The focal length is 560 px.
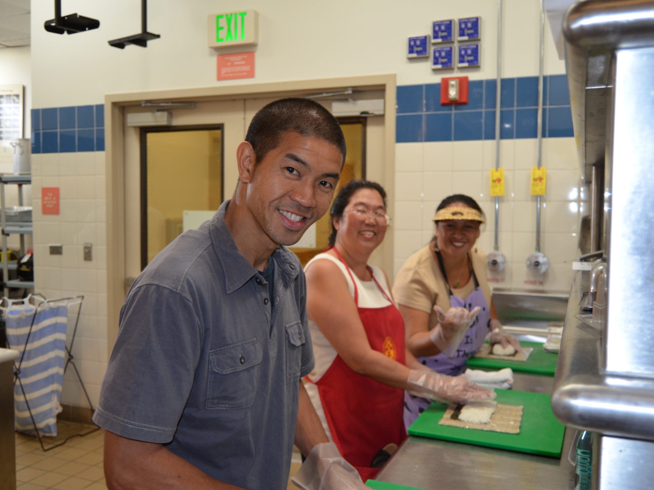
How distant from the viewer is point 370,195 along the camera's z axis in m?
2.11

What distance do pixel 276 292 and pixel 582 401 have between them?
832mm

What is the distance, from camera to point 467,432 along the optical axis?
154cm

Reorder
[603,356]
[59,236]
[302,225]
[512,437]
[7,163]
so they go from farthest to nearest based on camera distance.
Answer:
[7,163]
[59,236]
[512,437]
[302,225]
[603,356]

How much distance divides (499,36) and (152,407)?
109 inches

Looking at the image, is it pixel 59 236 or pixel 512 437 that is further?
pixel 59 236

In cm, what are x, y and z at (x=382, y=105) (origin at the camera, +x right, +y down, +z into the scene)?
(32, -82, 328)

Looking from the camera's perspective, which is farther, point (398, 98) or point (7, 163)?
point (7, 163)

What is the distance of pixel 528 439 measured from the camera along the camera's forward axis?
148 centimetres

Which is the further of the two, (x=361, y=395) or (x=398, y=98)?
(x=398, y=98)

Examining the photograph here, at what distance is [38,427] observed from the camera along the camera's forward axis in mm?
3620

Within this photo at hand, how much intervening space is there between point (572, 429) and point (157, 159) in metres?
3.15

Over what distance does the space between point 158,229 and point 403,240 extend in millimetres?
1753

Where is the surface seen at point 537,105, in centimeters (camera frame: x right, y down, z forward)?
(112, -74, 297)

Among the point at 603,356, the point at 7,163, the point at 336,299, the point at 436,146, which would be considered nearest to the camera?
the point at 603,356

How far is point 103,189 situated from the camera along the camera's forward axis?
388 centimetres

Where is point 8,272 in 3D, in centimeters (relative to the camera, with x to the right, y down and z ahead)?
(-301, 26, 532)

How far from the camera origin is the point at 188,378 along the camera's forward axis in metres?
0.93

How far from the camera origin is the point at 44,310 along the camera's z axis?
3.58m

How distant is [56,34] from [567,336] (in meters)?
4.30

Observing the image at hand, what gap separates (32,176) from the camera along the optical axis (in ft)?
13.4

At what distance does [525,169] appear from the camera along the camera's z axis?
118 inches

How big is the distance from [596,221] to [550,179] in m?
1.42
